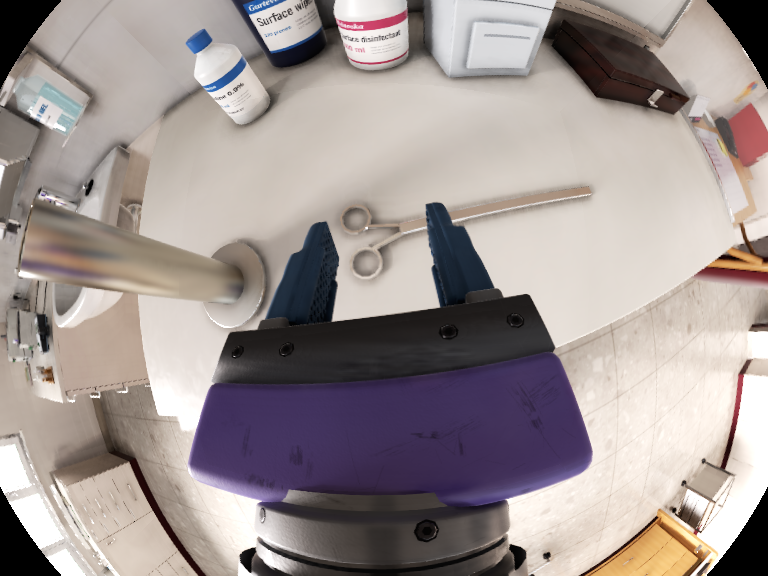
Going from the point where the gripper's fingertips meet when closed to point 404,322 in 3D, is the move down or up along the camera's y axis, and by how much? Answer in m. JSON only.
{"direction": "down", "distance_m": 0.042}

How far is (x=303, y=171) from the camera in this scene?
27.5 centimetres

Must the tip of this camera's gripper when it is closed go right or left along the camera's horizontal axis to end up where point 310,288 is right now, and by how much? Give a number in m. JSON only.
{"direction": "left", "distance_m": 0.027}

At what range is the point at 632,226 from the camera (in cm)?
22.4

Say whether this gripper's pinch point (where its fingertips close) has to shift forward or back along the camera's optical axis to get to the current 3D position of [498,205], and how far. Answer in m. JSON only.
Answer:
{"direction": "forward", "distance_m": 0.091}

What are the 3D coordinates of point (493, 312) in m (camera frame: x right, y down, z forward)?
(0.028, 0.006, 0.063)

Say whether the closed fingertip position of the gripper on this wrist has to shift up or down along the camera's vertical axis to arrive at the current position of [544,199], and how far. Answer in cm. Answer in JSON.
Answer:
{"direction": "up", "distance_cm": 6.4}

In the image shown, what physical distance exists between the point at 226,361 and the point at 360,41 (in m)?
0.379

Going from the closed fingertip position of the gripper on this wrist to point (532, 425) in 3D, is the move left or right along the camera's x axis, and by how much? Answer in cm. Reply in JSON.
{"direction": "right", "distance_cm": 3.1}

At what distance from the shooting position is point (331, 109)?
28.3cm

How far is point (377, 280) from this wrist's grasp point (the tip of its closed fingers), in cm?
10.5

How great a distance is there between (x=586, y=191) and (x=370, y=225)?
10.32 inches

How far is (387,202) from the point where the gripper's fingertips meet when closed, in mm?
123

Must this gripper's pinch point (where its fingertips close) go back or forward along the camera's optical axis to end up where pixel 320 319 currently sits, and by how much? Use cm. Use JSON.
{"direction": "back", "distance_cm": 3.8}

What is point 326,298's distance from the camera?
0.126 m

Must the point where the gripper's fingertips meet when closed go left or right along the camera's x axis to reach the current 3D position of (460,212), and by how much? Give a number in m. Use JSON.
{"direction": "right", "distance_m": 0.079}

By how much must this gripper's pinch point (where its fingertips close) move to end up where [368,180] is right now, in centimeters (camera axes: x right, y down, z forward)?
(-1.4, -8.3, 11.5)

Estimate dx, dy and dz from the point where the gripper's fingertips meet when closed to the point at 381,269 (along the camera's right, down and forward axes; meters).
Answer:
(0.000, 0.015, 0.099)

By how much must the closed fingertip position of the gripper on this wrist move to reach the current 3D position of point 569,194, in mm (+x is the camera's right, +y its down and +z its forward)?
(216, -75, 83)
